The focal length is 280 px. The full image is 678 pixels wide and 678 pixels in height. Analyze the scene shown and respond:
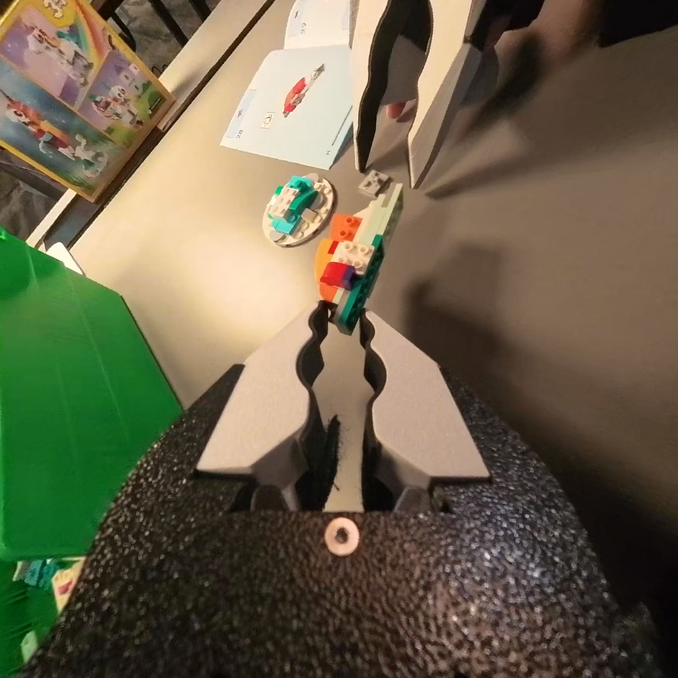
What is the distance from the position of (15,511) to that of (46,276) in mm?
204

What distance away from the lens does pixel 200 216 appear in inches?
11.35

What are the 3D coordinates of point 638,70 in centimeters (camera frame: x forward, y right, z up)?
(15.2, 16.0, 14.4)

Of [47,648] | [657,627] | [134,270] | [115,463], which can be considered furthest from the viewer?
[134,270]

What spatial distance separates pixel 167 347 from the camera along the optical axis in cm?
24.5

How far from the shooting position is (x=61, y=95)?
1.122 ft

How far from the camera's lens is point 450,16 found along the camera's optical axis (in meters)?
0.131

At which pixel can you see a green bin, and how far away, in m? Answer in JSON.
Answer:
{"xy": [66, 403], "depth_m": 0.135}

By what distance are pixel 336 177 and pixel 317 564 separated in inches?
9.51

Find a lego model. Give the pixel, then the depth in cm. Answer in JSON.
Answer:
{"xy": [357, 256], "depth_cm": 13.3}

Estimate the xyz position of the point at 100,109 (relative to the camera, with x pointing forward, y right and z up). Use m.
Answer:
(0.368, -0.308, 0.297)

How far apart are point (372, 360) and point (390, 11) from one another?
0.194 meters

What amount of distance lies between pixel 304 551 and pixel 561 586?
0.141 feet

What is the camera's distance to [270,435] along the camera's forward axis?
0.235ft

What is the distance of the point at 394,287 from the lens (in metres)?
0.173

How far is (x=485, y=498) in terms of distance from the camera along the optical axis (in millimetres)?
59

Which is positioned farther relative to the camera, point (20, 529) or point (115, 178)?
point (115, 178)

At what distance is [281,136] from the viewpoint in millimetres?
267

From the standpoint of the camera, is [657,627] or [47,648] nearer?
[47,648]
